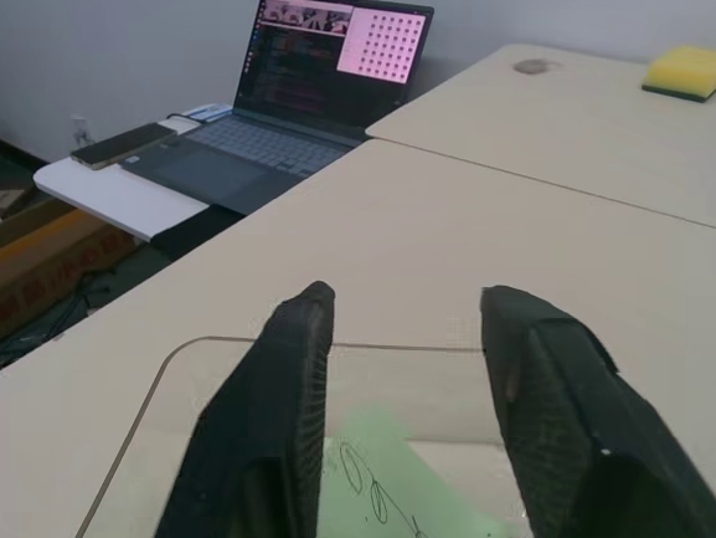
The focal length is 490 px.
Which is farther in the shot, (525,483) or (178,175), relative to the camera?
(178,175)

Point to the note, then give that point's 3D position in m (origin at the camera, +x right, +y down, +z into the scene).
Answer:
[392,488], at (0.013, 0.081, 0.180)

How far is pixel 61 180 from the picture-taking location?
2.245ft

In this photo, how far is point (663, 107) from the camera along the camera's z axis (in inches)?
20.37

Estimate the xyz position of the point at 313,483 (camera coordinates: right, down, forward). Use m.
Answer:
(-0.006, 0.030, 0.069)

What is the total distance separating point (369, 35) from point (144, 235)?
0.448m

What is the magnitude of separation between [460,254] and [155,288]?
0.614ft

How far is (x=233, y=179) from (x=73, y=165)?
0.852ft

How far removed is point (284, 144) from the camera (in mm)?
747

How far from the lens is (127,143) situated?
766 mm

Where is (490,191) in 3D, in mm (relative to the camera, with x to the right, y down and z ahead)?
(103, -60, 378)

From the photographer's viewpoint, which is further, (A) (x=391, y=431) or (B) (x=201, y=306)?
(B) (x=201, y=306)

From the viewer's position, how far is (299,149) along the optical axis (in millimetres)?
729

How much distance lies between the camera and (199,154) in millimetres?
721

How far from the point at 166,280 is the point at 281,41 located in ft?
2.161

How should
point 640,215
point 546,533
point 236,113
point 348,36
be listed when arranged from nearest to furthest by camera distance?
point 546,533 → point 640,215 → point 348,36 → point 236,113

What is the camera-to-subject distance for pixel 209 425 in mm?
65

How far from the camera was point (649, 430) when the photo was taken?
61mm
